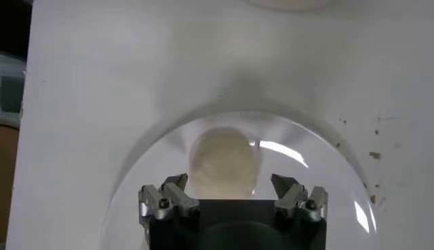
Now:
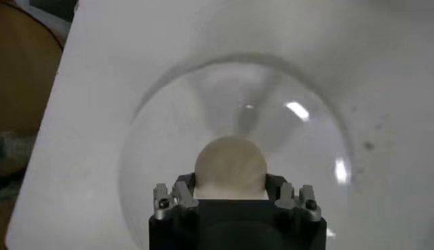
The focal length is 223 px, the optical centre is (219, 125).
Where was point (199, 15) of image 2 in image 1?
[148, 85]
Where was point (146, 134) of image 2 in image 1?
[124, 225]
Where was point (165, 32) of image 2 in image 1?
[119, 112]
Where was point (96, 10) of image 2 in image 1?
[43, 111]
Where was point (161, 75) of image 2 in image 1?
[125, 156]
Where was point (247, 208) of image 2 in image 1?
on the gripper
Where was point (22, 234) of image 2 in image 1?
out of view
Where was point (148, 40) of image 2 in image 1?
[103, 124]
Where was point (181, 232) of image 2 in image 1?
on the gripper
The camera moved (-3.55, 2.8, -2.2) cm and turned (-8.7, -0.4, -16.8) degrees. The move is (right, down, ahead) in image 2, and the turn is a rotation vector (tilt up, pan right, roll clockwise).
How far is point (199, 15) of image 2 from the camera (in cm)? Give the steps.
Match in image 1: (148, 85)
Lens distortion: small
With the camera's turn undone = (148, 85) rotated by (8.7, 0.4, 16.8) degrees = (167, 30)
Disparity in x = 167 − 199 = -32 px
Pixels from centre = 167 − 219 = -52 px
Depth = (focal length × move right − pixels from centre × move ahead) / disparity = (223 × (-3.55) − (-52) × (-2.2)) / (-32) = (-791.65 − 114.4) / (-32) = -906.05 / (-32) = 28.3 cm
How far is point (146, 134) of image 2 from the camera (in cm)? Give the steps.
Match in image 1: (124, 225)
Lens distortion: small
With the camera's turn undone = (124, 225) rotated by (8.7, 0.4, 16.8) degrees = (111, 158)
Disparity in x = 111 − 146 = -35 px
Pixels from centre = 111 − 219 = -108 px
Depth = (focal length × move right − pixels from centre × move ahead) / disparity = (223 × (-3.55) − (-108) × (-2.2)) / (-35) = (-791.65 − 237.6) / (-35) = -1029.25 / (-35) = 29.4 cm
